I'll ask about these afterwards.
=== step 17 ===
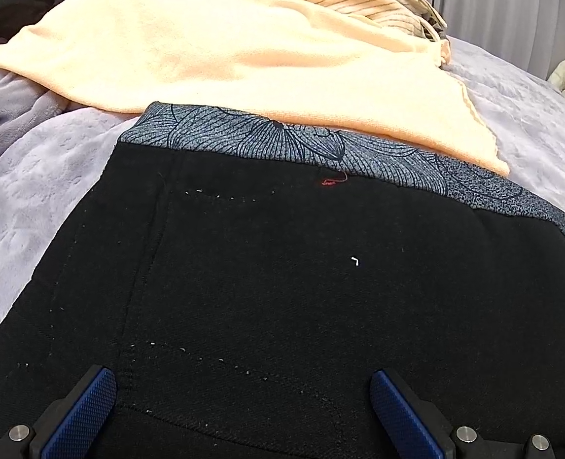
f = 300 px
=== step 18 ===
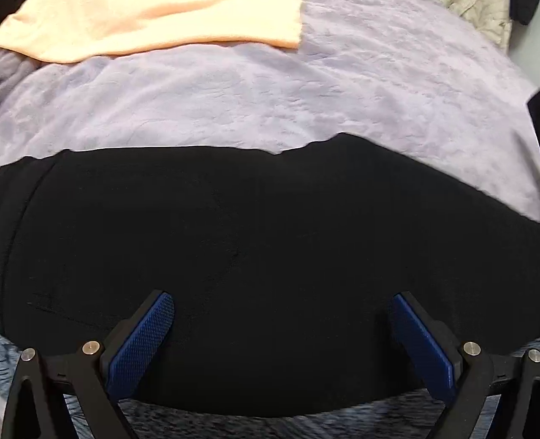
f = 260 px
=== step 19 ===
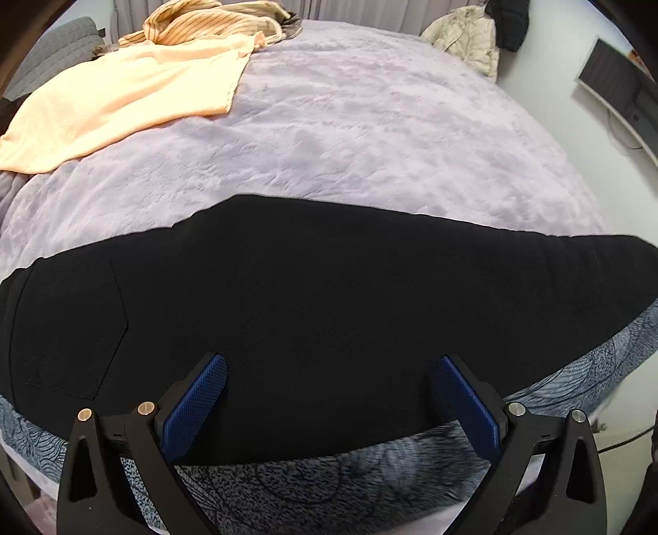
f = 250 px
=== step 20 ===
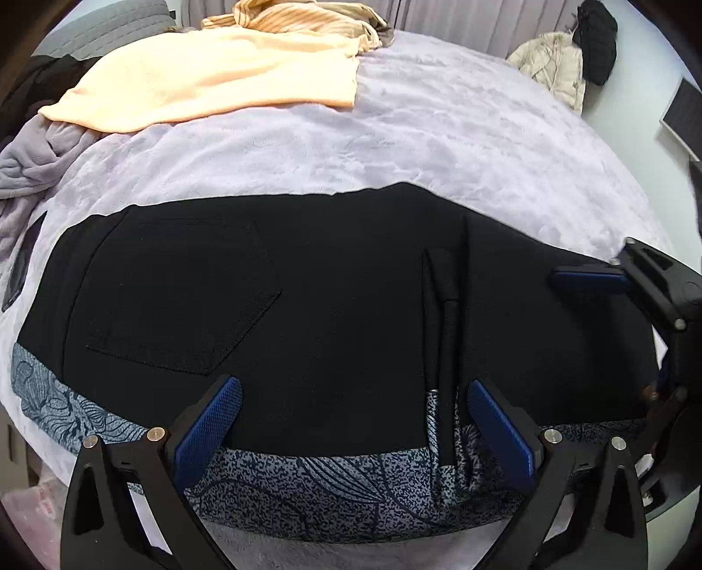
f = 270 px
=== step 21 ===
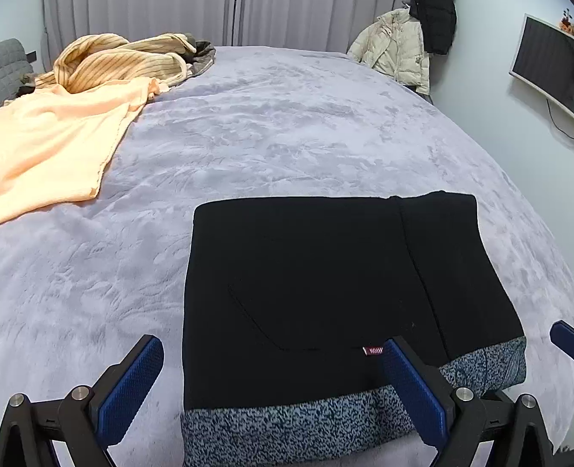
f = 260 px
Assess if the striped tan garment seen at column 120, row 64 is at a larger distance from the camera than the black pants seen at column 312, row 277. Yep
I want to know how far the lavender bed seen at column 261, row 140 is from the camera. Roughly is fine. Roughly 380 millimetres
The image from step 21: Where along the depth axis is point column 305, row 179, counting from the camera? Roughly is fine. Roughly 327 millimetres
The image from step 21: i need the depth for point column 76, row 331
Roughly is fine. Roughly 162 millimetres
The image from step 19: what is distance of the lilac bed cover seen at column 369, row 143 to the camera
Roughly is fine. Roughly 246 millimetres
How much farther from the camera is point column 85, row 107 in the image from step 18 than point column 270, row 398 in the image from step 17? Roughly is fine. 101 millimetres
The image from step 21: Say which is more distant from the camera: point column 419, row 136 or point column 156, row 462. Point column 419, row 136
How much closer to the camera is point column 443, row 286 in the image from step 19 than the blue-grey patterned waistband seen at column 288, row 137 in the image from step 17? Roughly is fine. 48 millimetres
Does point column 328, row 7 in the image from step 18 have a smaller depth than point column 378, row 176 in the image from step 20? Nope
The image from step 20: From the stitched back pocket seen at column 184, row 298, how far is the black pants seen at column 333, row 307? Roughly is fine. Roughly 80 millimetres
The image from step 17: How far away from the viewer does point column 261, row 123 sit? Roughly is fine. Roughly 205 millimetres
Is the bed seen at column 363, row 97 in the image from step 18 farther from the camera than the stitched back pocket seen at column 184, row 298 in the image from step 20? Yep
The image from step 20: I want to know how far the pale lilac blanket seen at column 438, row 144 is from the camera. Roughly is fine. Roughly 255 millimetres
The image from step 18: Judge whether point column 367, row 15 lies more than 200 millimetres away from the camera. Yep
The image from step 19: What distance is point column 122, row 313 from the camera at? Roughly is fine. Roughly 116 millimetres
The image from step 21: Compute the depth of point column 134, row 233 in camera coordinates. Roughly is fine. Roughly 244 millimetres
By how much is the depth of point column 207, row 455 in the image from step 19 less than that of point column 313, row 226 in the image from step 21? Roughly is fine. 105 millimetres
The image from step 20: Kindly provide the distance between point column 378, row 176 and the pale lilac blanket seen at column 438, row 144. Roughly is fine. Roughly 105 millimetres
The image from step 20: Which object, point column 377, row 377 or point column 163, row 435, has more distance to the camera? Point column 377, row 377
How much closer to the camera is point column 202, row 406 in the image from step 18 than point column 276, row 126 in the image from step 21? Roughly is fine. 328 millimetres
